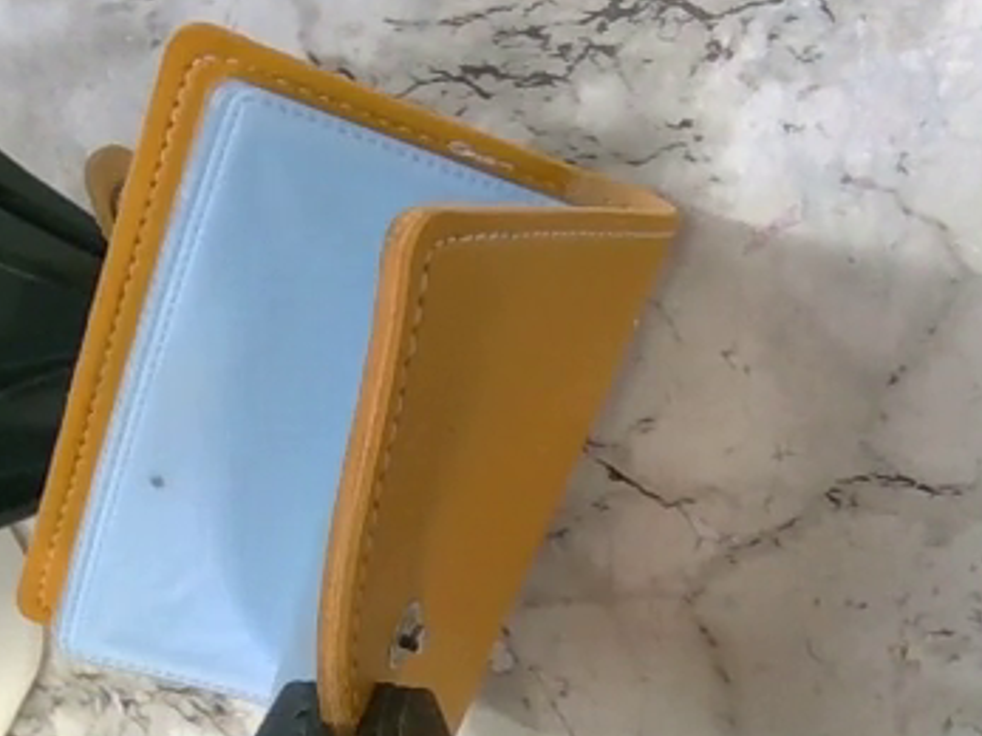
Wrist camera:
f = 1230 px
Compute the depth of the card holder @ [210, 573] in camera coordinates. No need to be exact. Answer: 16 cm
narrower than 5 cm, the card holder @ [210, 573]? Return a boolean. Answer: False
